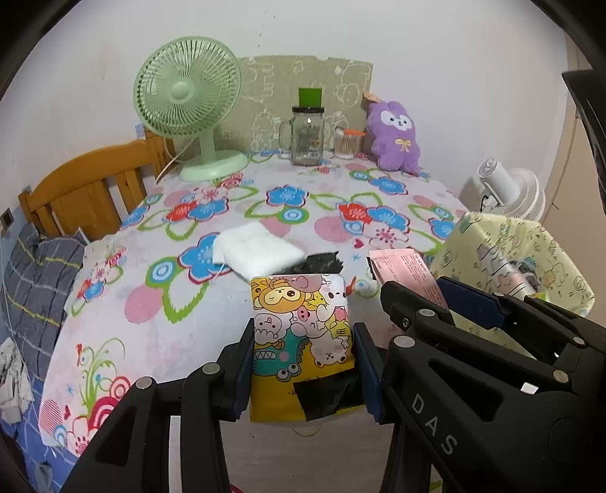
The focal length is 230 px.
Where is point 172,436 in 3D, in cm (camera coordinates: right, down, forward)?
(-10.8, 14.0, 12.9)

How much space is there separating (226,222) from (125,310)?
19.7cm

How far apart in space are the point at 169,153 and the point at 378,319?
26.44 inches

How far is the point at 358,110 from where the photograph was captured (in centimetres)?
54.3

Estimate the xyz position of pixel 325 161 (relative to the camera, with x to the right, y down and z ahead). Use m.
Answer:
(0.050, -0.257, 0.541)

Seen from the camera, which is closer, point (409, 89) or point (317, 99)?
point (317, 99)

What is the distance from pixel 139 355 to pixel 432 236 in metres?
0.420

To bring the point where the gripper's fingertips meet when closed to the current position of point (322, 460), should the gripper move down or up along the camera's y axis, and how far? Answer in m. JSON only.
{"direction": "down", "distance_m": 0.109}

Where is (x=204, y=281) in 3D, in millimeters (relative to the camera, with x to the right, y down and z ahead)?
(-117, 19, 251)

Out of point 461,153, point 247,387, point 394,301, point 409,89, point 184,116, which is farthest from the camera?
point 461,153

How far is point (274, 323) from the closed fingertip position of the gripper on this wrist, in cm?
3.1

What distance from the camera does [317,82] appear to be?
18.93 inches

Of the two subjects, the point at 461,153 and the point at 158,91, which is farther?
the point at 461,153

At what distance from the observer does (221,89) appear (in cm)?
31.3

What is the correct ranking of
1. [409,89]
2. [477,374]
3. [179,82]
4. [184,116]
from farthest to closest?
[409,89], [184,116], [179,82], [477,374]

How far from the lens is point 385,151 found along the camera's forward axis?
50.3 centimetres

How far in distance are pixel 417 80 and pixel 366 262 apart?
0.626 meters

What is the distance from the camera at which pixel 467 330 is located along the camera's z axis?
0.444 feet

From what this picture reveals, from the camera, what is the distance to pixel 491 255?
153mm

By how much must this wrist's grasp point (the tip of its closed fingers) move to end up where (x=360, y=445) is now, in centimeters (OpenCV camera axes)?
(4.2, 10.3, 0.5)

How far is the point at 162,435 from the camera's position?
51mm

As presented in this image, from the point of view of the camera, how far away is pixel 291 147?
48.9 centimetres

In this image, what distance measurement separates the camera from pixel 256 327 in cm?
10.1

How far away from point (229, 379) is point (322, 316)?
0.182 feet

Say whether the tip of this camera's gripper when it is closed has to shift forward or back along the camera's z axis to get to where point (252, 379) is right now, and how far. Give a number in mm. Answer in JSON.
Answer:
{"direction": "back", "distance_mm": 43}

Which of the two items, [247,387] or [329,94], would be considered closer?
[247,387]

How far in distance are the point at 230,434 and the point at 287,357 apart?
113 millimetres
